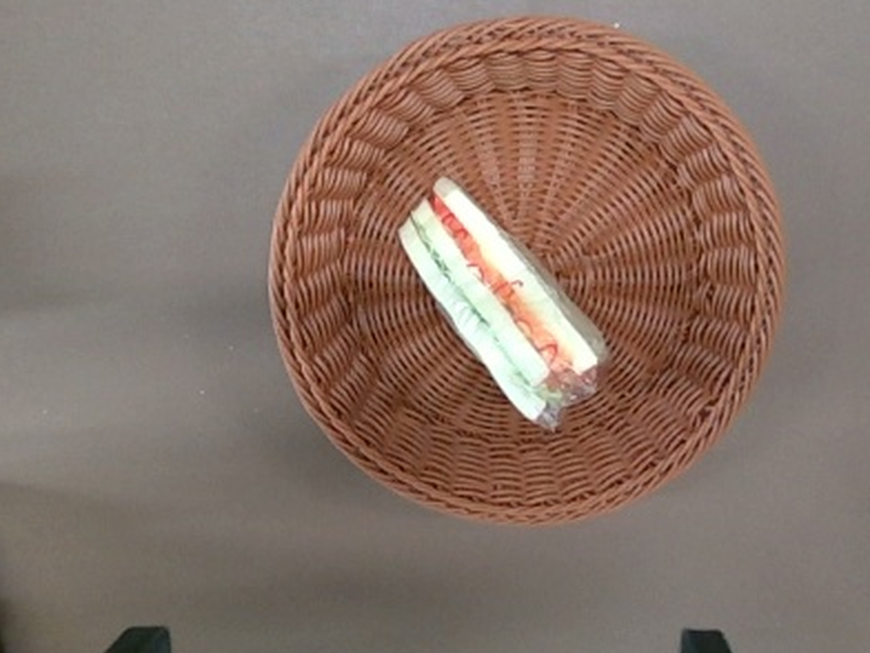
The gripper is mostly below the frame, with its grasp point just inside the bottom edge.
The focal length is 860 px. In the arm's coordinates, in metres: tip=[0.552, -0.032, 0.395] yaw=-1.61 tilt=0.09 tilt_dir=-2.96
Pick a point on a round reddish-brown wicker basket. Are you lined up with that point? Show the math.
Round reddish-brown wicker basket: at (669, 156)
Where the gripper would land: (458, 317)
Offset right in the picture ~ 0.126 m
Offset up in the picture ~ 0.082 m
Picture right, in the arm's axes = (cos(yaw), sin(yaw)) = (cos(-1.61), sin(-1.61)) = (-0.039, -0.999)
Picture up, in the arm's axes = (-sin(yaw), cos(yaw)) = (0.999, -0.039)
Move = offset right * picture right + offset up * picture up = 0.126 * (-0.039, -0.999) + 0.082 * (0.999, -0.039) = (0.077, -0.129) m
Goal = tip + move = (0.552, -0.032) + (0.077, -0.129) = (0.629, -0.161) m
Length of the move = sqrt(0.077**2 + (-0.129)**2) = 0.150 m
Lined up (within 0.02 m)? 0.150 >= 0.02, so no
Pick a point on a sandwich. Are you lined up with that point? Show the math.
Sandwich: at (502, 300)
Where the gripper would land: (458, 317)
Offset right in the picture ~ 0.024 m
Offset up in the picture ~ 0.010 m
Picture right, in the arm's axes = (cos(yaw), sin(yaw)) = (cos(-1.61), sin(-1.61)) = (-0.039, -0.999)
Picture up, in the arm's axes = (-sin(yaw), cos(yaw)) = (0.999, -0.039)
Move = offset right * picture right + offset up * picture up = 0.024 * (-0.039, -0.999) + 0.010 * (0.999, -0.039) = (0.009, -0.024) m
Goal = tip + move = (0.552, -0.032) + (0.009, -0.024) = (0.561, -0.056) m
Length of the move = sqrt(0.009**2 + (-0.024)**2) = 0.026 m
Lined up (within 0.02 m)? 0.026 >= 0.02, so no
